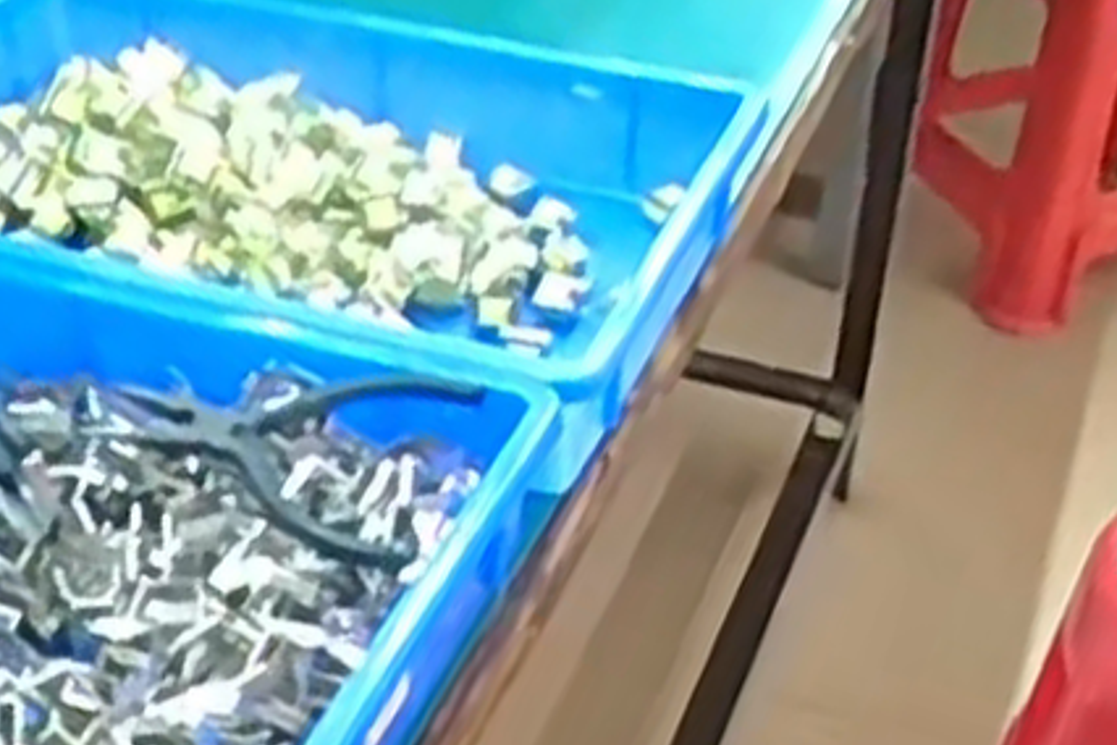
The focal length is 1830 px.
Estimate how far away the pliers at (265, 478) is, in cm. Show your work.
Edges: (114, 435), (482, 390)
Physical span across the view ~ 12.2 cm
Span in pixels = sqrt((482 - 114)**2 + (435 - 390)**2) = 371 px
Distance = focal length * physical span / span in pixels = 1830 * 12.2 / 371 = 60.2 cm
